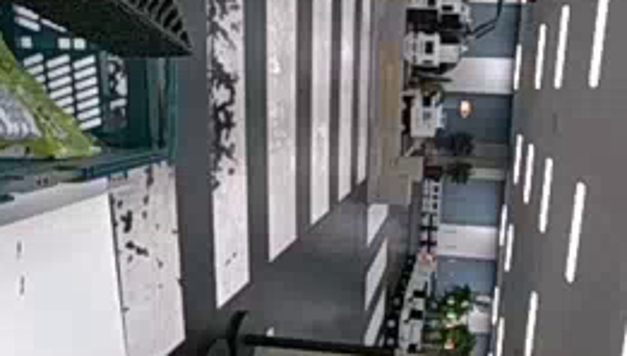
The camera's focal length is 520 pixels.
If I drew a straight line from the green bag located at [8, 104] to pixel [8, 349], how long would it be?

10.9 in.

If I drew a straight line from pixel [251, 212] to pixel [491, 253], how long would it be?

471.6 in.

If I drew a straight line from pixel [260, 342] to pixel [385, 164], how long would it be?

167.7 in.

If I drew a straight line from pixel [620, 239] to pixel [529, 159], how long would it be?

239.0 in.

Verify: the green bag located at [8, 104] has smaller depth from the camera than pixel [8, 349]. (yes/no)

Yes.

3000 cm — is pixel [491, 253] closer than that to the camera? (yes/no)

Yes.

